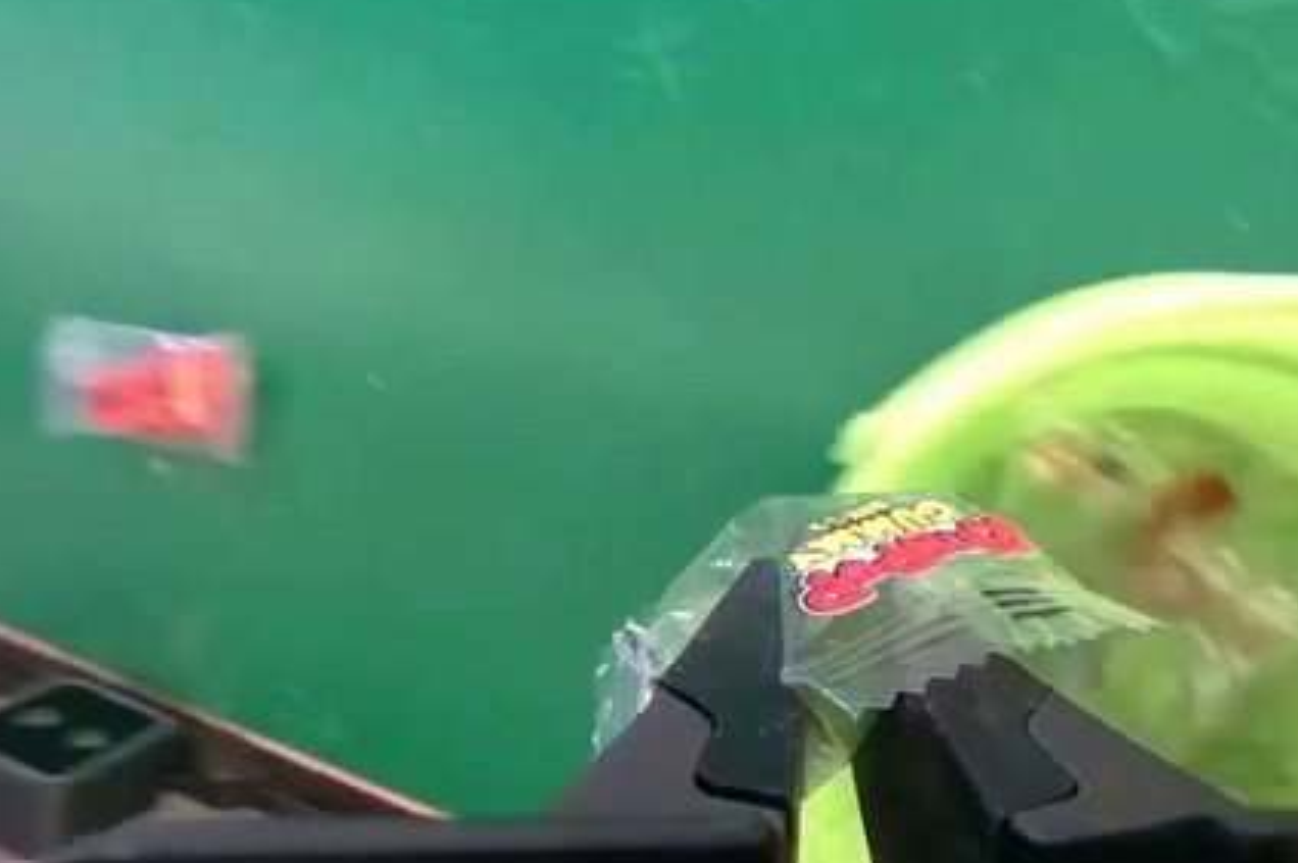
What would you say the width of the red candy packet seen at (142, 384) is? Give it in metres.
0.035 metres
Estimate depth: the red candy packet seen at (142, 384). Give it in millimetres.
310 millimetres
